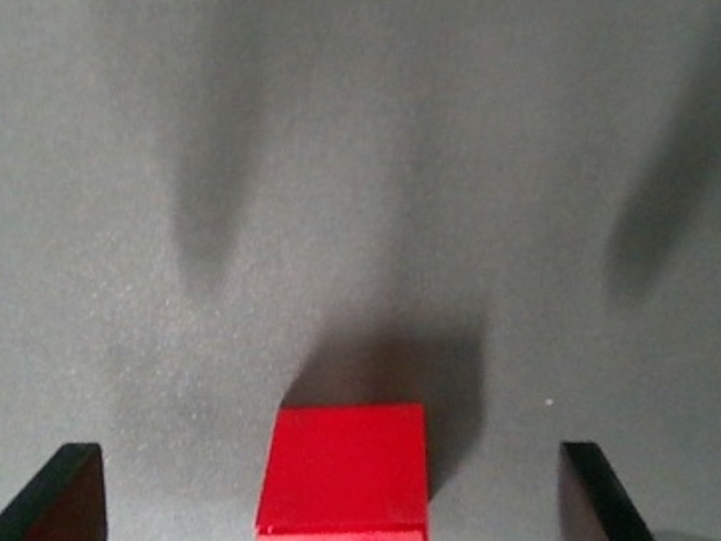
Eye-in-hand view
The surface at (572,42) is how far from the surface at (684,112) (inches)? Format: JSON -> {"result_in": 1.1}
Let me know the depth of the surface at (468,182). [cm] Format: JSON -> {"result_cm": 15.9}
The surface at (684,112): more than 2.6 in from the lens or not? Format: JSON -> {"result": true}
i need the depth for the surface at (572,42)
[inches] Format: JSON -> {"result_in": 5.6}
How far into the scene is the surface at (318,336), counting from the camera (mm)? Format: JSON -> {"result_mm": 181}
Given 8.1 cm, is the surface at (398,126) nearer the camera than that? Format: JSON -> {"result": false}
